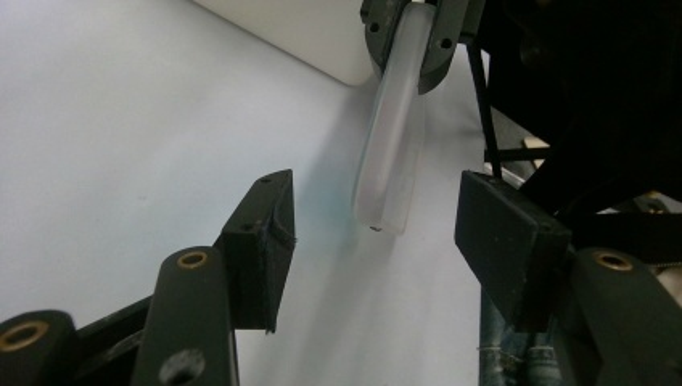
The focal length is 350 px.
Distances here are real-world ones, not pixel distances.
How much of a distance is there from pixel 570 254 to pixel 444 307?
7.89 inches

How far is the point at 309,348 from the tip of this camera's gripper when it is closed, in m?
0.134

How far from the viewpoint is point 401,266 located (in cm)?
26.0

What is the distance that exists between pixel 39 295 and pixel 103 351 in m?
0.150

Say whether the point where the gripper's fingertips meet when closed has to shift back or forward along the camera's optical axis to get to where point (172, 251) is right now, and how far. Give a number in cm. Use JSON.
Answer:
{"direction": "forward", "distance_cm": 8.8}

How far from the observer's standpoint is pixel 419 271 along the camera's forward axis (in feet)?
0.868

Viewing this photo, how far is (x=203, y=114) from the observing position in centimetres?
25.2

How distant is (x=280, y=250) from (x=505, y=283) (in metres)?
0.056

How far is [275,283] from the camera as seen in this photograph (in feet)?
0.275

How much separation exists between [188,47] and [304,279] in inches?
7.96

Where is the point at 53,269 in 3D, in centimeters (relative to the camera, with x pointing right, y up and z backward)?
(-14.4, -3.8, -17.4)

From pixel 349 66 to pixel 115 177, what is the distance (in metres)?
0.202

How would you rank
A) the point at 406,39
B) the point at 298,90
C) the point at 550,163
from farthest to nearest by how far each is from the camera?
1. the point at 550,163
2. the point at 298,90
3. the point at 406,39

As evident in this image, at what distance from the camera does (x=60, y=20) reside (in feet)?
0.791

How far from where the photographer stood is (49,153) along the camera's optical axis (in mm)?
198

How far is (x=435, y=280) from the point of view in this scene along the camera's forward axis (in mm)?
266

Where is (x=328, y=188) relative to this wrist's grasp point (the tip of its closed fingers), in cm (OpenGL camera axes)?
(-1.9, 0.5, -15.4)

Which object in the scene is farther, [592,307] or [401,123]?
[401,123]

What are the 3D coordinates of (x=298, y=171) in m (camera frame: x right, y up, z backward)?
(-0.032, 0.016, -0.261)

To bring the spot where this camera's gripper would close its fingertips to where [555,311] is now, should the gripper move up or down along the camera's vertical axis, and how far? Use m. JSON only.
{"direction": "down", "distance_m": 0.024}

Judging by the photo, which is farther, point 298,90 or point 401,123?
point 298,90

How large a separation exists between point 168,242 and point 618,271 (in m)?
0.205

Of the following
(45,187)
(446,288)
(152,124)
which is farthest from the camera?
(446,288)

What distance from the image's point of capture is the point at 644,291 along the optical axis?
2.43 inches

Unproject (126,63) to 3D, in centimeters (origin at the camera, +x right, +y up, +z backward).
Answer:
(-15.2, 9.2, -24.5)

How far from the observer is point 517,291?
80 mm

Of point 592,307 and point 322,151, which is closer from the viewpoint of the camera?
point 592,307
